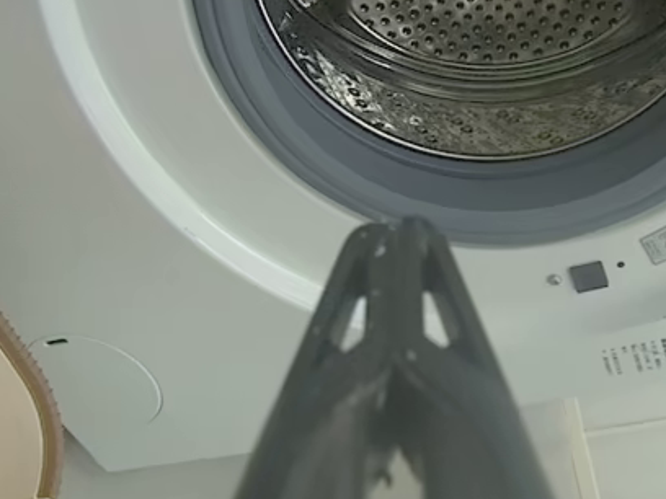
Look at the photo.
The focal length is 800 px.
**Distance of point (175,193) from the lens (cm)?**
Roughly 53.9 centimeters from the viewpoint.

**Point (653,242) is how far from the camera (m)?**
It's about 0.510 meters away.

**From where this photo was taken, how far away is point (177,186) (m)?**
The camera is 0.539 meters from point (177,186).

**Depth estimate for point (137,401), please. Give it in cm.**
I'd say 67.3 centimeters.

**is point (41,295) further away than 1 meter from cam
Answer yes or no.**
no

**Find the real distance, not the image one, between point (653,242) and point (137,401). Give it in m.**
Roughly 0.420 meters.

